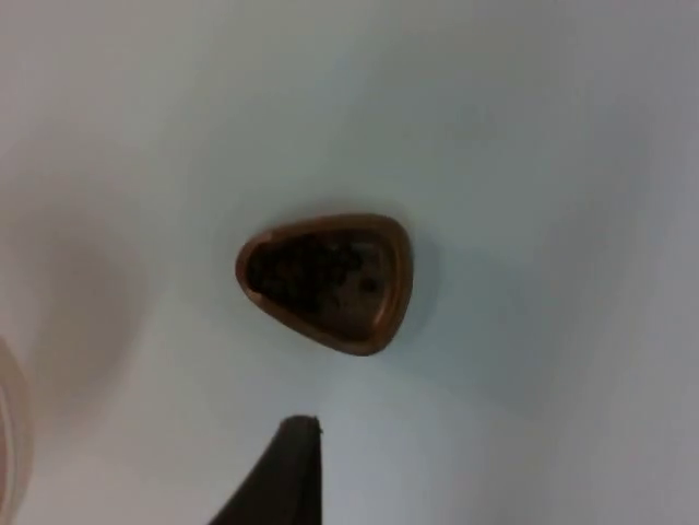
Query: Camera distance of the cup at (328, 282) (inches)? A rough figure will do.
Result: 14
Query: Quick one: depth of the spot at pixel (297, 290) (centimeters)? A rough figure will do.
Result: 36
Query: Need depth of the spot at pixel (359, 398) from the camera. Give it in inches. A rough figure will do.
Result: 14
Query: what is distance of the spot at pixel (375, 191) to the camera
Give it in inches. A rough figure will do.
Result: 15
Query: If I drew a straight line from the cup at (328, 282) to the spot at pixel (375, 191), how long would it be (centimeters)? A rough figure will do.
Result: 6
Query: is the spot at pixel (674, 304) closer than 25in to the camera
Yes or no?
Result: yes
